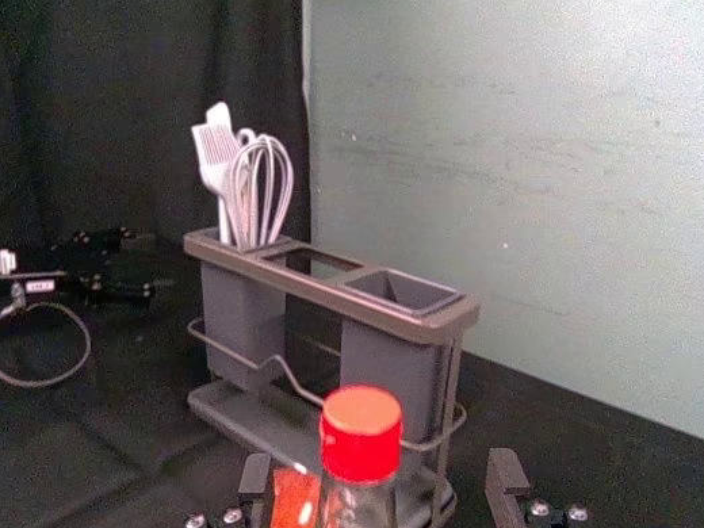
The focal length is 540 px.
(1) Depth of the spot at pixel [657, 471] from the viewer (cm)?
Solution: Around 42.7 centimetres.
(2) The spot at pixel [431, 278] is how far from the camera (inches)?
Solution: Around 37.6 inches.
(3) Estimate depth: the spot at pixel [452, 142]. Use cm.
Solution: Around 86.4 centimetres.
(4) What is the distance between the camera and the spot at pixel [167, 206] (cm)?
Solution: Around 96.0 centimetres.
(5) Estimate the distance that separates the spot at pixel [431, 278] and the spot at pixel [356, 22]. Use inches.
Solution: Around 18.2 inches.
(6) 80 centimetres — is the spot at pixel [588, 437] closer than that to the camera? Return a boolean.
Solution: True
